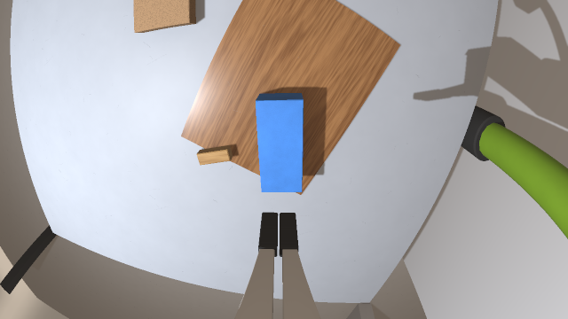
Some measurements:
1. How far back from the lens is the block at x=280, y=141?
Maybe 31.5 cm.
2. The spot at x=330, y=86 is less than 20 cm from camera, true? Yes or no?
no
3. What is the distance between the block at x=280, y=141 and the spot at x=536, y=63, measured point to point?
The distance is about 58.2 cm.
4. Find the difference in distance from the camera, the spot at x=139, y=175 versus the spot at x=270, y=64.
Close to 8.6 cm.
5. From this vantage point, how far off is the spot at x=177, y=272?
The depth is 52.7 cm.
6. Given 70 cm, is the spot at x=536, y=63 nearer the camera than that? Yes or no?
yes
